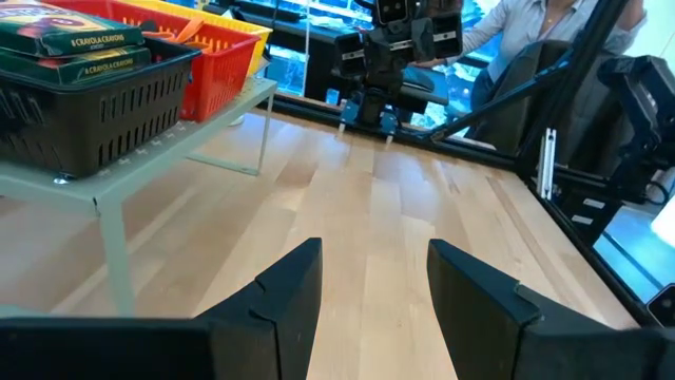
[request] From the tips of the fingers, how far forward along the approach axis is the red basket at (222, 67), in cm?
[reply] That'd be 18 cm.
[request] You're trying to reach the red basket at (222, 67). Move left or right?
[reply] That's left.
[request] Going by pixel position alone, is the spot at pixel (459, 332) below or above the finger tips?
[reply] The spot at pixel (459, 332) appears below the finger tips in the image.
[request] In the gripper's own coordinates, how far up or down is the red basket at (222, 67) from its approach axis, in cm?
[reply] You'd move 6 cm up.
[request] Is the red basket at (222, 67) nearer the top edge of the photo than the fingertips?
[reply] Yes.
